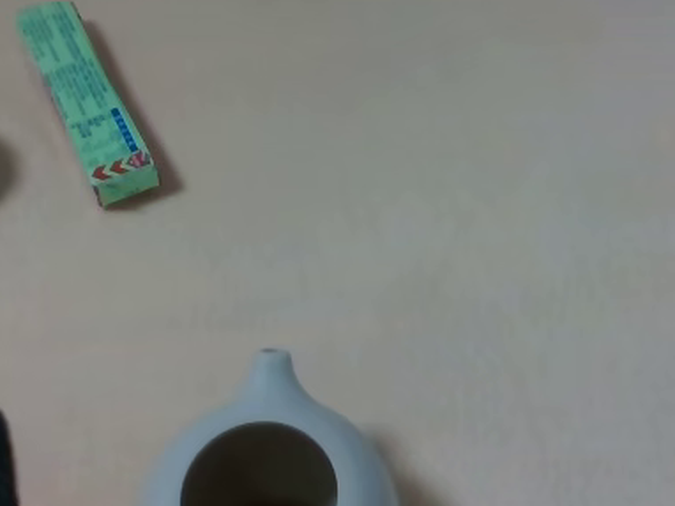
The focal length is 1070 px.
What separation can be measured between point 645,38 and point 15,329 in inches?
13.28

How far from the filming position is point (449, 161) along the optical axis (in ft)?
1.627

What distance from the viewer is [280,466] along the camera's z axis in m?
0.364

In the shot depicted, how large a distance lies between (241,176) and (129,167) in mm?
50

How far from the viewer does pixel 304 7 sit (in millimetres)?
562

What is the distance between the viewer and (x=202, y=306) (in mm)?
449

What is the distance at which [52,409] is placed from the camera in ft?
1.383

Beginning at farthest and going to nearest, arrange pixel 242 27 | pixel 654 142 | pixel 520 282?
1. pixel 242 27
2. pixel 654 142
3. pixel 520 282

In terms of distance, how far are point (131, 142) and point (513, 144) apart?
17.5 centimetres

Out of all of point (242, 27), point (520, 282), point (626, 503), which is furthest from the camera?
point (242, 27)

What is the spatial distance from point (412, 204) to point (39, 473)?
0.622 ft

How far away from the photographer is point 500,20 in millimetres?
556

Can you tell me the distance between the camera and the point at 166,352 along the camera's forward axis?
1.430 feet

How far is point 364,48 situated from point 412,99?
0.043 metres

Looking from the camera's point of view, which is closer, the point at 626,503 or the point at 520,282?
the point at 626,503

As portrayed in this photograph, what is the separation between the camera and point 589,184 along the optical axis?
0.486 m

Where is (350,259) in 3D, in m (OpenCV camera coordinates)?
(0.006, 0.003, 0.462)

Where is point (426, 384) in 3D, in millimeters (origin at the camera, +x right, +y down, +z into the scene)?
(35, 52, 425)

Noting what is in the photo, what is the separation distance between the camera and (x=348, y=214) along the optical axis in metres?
0.478

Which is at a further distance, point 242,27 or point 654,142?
point 242,27

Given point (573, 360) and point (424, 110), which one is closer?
point (573, 360)

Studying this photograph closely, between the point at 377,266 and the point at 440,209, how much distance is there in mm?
43

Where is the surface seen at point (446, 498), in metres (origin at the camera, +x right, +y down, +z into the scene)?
(0.040, 0.089, 0.396)
